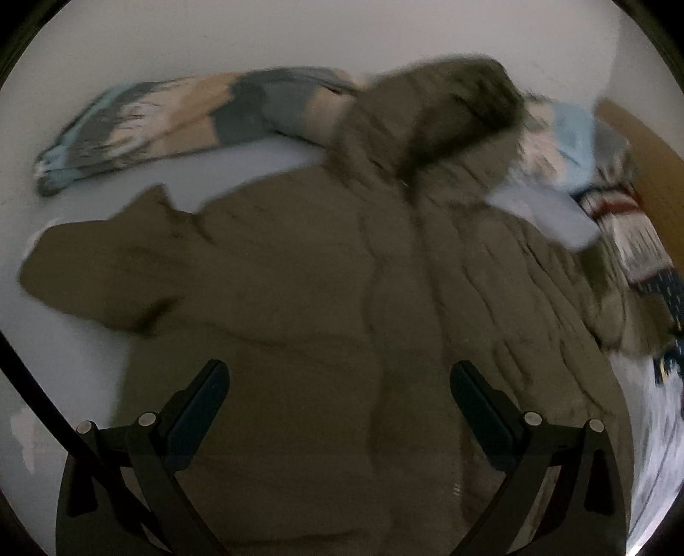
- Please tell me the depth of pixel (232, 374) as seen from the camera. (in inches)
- The camera is 6.2 in from pixel (232, 374).
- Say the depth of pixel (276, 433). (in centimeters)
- I'd say 13.7 cm.
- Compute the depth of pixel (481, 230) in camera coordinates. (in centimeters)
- 28.8 cm.
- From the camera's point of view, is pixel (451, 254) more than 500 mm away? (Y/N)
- N
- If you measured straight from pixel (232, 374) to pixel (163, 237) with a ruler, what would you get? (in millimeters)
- My estimate is 148 mm.
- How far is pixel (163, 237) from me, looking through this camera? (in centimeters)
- About 20.5 cm.
